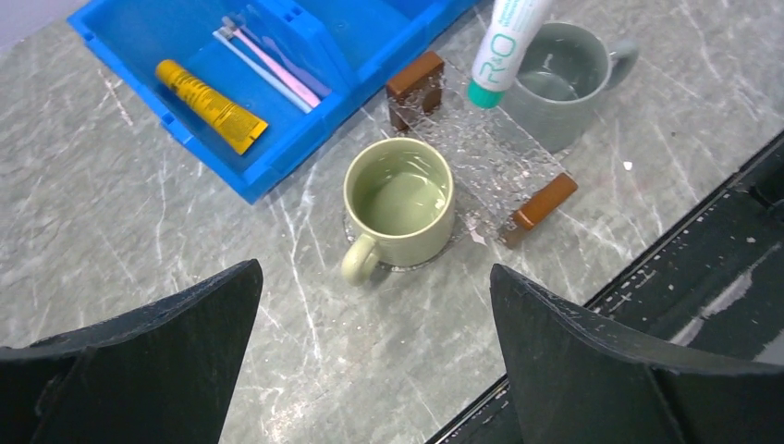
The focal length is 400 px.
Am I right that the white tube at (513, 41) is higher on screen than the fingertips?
yep
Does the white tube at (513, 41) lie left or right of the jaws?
right
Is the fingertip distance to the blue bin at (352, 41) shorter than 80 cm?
yep
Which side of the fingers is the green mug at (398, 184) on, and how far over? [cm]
right by 1.2 cm
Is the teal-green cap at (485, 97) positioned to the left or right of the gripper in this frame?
right
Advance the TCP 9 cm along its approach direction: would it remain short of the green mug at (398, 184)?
yep
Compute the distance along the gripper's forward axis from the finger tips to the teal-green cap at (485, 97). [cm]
17.2 cm
